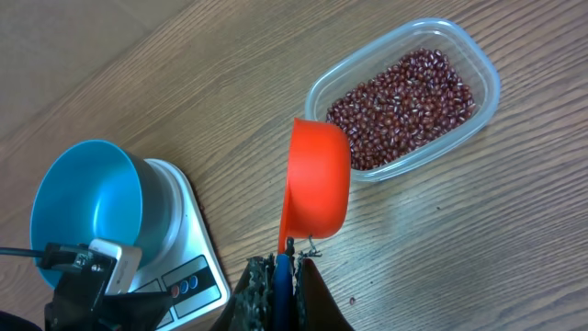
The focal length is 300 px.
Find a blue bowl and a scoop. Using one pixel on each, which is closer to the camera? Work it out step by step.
Blue bowl: pixel (103, 193), depth: about 39.4 cm
Scoop: pixel (322, 173), depth: about 12.7 cm
Depths: 12.7 < 39.4
Answer: scoop
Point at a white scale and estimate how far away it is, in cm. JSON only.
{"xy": [182, 274], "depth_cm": 36.1}
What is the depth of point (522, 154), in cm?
28.7
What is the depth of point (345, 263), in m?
0.32
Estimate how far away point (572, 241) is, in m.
0.26
